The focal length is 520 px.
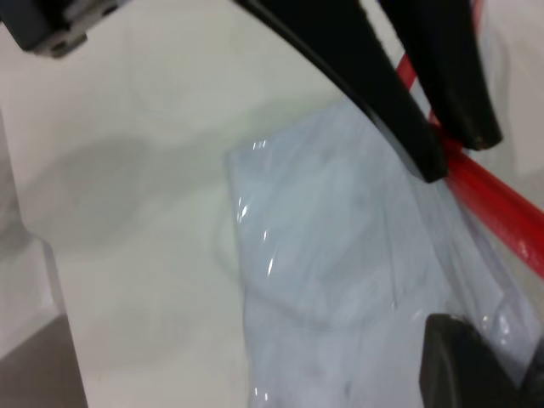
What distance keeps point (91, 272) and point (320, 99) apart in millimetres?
236

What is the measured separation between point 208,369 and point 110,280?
127mm

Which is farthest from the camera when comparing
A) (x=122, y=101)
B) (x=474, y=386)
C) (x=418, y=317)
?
(x=122, y=101)

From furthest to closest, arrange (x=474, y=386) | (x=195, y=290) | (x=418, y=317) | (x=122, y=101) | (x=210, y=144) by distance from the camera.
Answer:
(x=122, y=101)
(x=210, y=144)
(x=195, y=290)
(x=418, y=317)
(x=474, y=386)

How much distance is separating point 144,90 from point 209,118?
4.06 inches

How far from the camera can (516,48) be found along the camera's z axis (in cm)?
34.9

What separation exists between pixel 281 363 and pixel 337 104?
0.197m

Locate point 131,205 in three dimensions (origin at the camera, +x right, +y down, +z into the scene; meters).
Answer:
(-0.119, -0.003, 0.451)

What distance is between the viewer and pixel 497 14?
1.212ft

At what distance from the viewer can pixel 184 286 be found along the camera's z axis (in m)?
0.382

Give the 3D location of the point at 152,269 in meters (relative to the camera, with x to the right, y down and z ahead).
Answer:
(-0.090, 0.048, 0.405)

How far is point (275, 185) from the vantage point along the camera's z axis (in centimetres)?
38.4

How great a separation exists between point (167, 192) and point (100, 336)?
126 millimetres

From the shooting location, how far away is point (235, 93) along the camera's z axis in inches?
18.04

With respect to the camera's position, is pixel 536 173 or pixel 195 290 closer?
pixel 536 173

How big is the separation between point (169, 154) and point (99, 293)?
133 millimetres

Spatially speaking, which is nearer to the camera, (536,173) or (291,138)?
(536,173)

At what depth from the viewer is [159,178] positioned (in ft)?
1.479

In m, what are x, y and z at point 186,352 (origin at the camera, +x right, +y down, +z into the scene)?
(-0.055, 0.098, 0.354)

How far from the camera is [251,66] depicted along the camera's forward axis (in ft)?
1.522

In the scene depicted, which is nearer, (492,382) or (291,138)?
(492,382)

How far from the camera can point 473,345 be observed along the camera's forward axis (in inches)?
4.17

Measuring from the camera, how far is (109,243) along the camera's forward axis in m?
0.441
